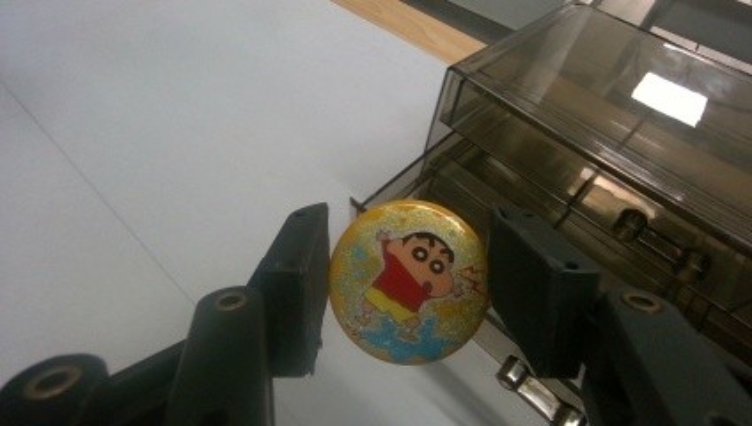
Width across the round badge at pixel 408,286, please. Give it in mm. 34 mm
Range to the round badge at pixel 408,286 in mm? 83 mm
